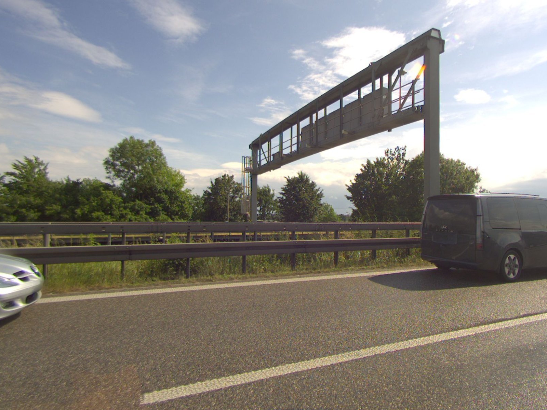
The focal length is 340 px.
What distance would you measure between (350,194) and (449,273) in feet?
113

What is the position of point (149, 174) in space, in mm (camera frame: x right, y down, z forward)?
(-11291, -2729, 31705)

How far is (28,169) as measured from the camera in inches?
1492

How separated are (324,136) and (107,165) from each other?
905 inches

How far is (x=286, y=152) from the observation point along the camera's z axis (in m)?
22.4

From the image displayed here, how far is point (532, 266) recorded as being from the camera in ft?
28.6

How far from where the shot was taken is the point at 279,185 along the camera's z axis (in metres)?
46.1

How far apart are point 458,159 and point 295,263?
4041cm

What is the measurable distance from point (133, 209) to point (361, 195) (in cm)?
2521

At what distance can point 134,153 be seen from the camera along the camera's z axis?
31.5 meters

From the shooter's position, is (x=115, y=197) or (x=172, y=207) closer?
(x=115, y=197)

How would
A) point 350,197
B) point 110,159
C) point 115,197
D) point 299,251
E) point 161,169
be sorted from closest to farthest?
point 299,251, point 115,197, point 110,159, point 161,169, point 350,197

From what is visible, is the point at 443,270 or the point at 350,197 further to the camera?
the point at 350,197

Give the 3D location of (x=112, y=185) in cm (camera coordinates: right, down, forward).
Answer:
(-1409, -169, 3070)

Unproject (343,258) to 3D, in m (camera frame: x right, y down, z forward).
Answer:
(2.04, 1.51, 9.64)

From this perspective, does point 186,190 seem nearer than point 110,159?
No

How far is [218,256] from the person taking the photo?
8.81 metres

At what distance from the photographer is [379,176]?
39.1m

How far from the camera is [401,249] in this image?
423 inches

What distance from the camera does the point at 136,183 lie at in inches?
1268

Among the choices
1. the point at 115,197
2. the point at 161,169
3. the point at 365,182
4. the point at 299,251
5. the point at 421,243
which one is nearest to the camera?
the point at 421,243

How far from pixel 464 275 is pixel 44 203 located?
31.0 meters

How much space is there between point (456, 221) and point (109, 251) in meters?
7.15
